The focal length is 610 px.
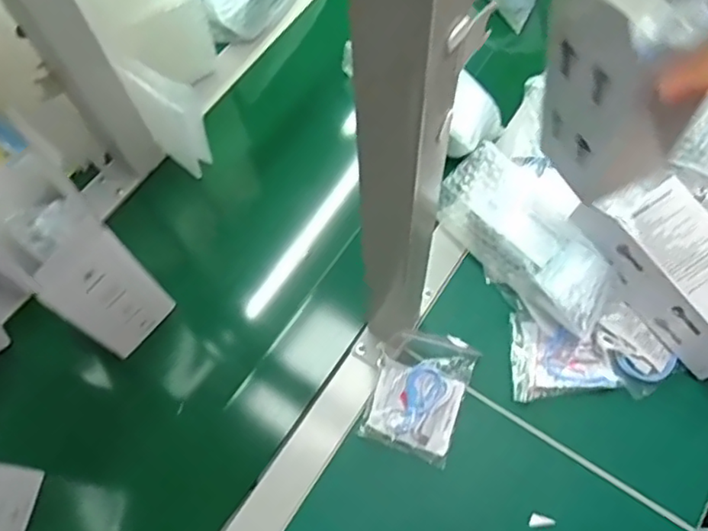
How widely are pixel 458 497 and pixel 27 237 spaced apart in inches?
16.12

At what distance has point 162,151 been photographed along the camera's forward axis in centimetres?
67.0

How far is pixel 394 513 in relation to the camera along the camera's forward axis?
52.7 cm

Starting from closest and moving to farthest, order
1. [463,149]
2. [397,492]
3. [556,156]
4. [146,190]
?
[556,156], [397,492], [463,149], [146,190]

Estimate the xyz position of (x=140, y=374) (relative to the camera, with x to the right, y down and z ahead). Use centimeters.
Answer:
(-25.4, 13.0, 73.4)

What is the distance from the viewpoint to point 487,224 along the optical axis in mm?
595

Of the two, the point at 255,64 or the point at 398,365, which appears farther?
the point at 255,64

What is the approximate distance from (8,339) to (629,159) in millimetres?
629

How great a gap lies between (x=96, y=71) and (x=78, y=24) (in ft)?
0.162

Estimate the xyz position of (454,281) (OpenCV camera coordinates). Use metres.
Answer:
(0.101, 0.017, 0.608)

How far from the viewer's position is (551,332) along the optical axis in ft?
1.905

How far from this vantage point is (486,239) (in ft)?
1.958

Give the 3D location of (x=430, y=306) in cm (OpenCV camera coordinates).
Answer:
(7.6, 4.0, 59.5)

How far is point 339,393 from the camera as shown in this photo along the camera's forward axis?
55.6 centimetres

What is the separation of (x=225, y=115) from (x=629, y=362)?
56.0 cm

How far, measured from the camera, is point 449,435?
553 millimetres

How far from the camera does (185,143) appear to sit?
640 mm

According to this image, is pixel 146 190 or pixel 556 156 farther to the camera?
pixel 146 190

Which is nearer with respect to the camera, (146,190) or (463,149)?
(463,149)

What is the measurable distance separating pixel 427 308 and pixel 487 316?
0.201 feet

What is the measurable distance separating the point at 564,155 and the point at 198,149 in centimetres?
38.2

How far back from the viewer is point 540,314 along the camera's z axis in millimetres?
590

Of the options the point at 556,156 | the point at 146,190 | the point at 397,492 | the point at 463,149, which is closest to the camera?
the point at 556,156
